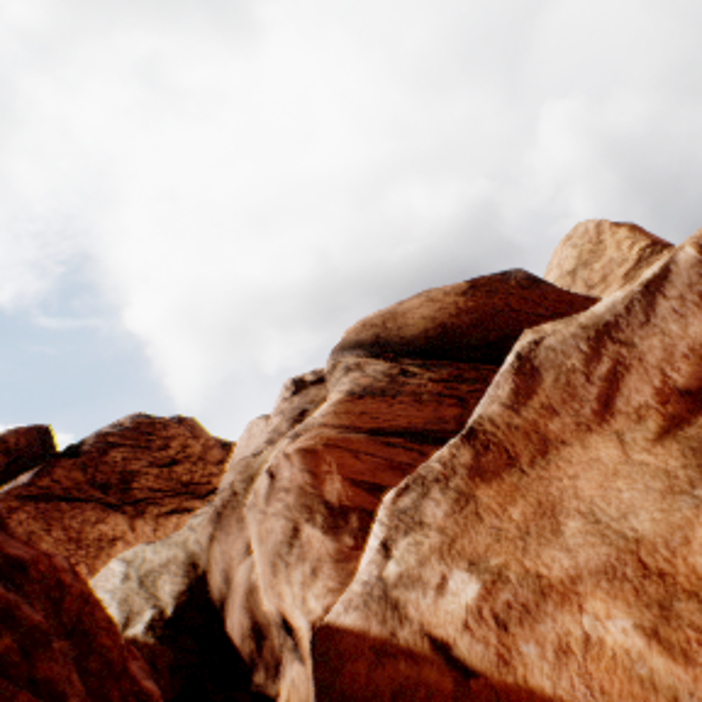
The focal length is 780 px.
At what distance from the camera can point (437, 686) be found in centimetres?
550

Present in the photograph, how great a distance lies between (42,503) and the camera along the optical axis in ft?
121

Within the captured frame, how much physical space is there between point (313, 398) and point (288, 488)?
771 cm

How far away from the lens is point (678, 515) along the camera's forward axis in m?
5.33

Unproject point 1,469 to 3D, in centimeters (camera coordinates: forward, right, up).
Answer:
(4030, -1561, -571)

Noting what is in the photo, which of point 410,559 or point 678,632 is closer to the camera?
point 678,632

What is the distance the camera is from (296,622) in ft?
32.7

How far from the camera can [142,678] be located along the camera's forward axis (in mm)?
8772

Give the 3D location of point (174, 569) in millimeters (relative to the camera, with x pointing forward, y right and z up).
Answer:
(15183, -3109, -4081)

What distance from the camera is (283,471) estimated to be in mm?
10715

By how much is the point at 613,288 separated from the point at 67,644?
142ft

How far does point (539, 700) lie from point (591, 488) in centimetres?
177

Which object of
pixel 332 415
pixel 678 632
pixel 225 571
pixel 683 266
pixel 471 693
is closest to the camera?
pixel 678 632

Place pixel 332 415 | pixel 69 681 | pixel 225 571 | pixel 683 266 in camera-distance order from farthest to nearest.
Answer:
pixel 225 571 → pixel 332 415 → pixel 69 681 → pixel 683 266

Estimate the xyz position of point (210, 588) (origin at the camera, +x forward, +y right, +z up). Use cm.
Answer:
(1447, -237, -428)

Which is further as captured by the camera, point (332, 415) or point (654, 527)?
point (332, 415)

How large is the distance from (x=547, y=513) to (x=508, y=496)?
446mm

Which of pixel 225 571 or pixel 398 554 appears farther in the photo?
pixel 225 571

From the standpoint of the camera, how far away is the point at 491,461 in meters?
6.83

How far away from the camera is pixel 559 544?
573 cm

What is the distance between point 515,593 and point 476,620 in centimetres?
35

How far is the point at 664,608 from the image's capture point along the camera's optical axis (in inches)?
189

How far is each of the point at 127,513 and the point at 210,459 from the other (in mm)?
6688
